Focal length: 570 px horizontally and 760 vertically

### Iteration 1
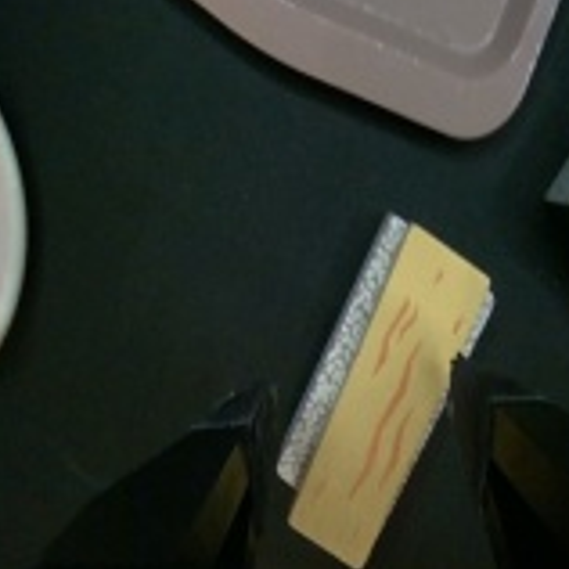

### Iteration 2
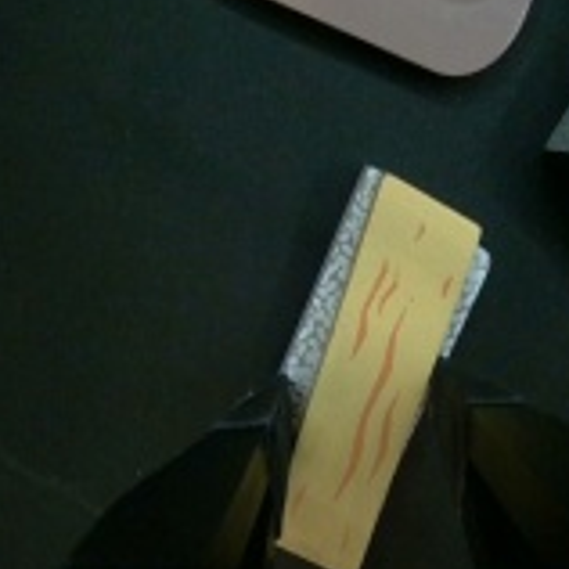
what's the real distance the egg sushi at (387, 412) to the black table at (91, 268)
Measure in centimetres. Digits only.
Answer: 9
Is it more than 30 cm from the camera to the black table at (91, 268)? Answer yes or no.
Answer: No.
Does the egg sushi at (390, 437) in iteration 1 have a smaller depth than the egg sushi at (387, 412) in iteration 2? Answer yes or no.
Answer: No.
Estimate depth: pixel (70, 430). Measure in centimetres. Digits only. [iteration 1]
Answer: 19
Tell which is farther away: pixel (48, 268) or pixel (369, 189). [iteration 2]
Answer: pixel (48, 268)
